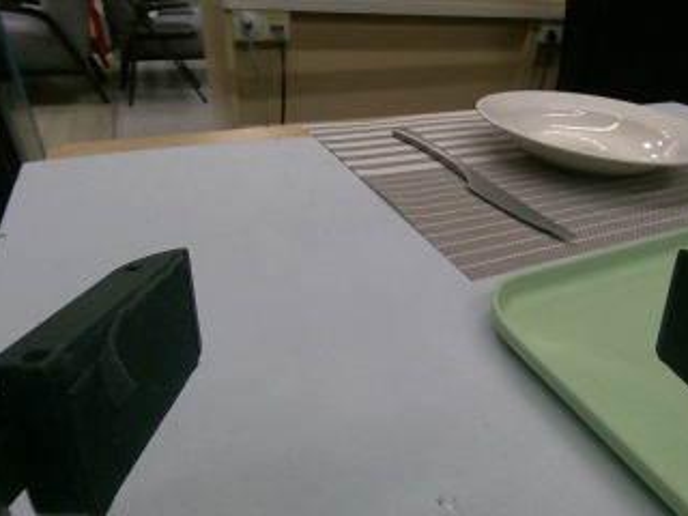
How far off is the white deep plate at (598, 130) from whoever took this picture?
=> Roughly 472 mm.
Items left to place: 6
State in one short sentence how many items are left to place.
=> There are 6 items left to place.
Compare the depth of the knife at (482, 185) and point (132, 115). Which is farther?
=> Probably point (132, 115).
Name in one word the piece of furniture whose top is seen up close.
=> Table
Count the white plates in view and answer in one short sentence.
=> There is one white plate in view.
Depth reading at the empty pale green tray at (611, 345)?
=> Roughly 212 mm from the viewpoint.
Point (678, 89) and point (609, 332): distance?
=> Best guess: 1318 mm.
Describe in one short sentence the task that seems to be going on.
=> The robot seems to be arranging a place setting for a meal.
